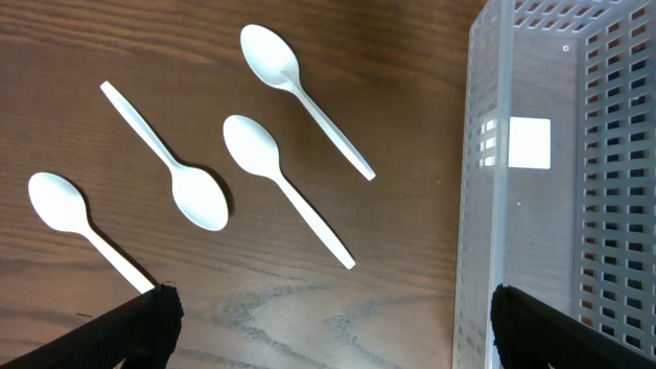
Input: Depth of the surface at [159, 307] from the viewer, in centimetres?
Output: about 8.6 centimetres
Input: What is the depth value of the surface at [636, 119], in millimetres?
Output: about 252 millimetres
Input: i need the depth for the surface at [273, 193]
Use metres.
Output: about 0.296 metres
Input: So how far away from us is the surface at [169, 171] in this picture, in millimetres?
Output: about 295 millimetres
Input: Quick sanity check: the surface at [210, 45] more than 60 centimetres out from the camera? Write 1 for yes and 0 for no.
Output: 0
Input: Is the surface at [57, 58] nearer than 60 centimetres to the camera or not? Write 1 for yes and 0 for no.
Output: 1
